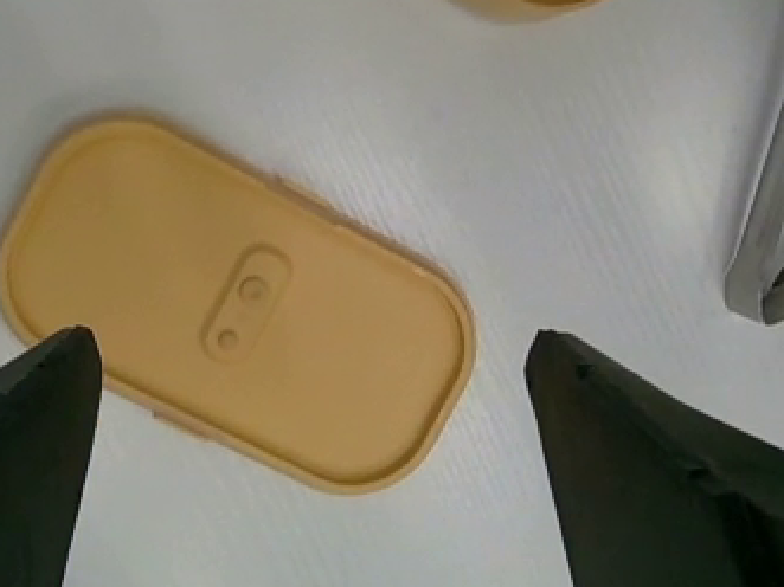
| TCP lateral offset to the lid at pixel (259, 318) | 2.7 cm left |
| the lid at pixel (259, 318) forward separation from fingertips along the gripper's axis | 12.5 cm |
